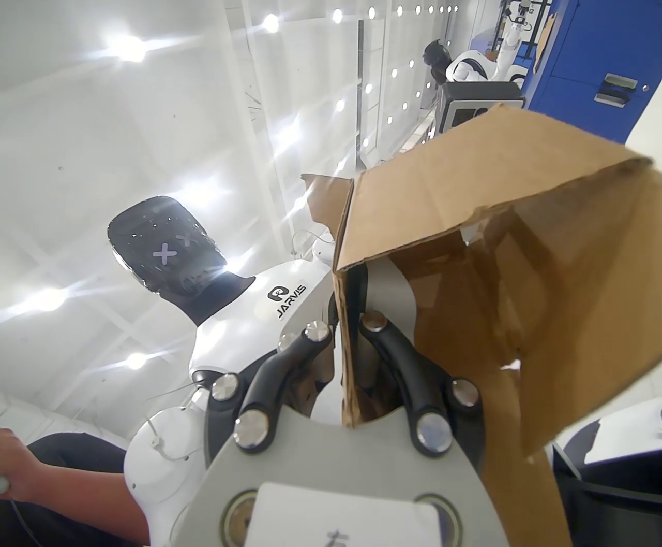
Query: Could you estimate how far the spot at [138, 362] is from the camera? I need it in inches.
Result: Its depth is about 145.9in.
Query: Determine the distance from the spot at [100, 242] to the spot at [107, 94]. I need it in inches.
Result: I get 68.7in.
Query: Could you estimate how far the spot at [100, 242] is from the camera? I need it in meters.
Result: The spot at [100, 242] sits about 2.998m away.
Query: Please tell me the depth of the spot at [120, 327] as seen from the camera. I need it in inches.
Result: It's roughly 134.0in from the lens.
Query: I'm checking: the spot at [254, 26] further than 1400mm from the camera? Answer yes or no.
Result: yes
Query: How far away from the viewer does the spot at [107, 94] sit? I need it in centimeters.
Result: It's roughly 256.4cm from the lens.
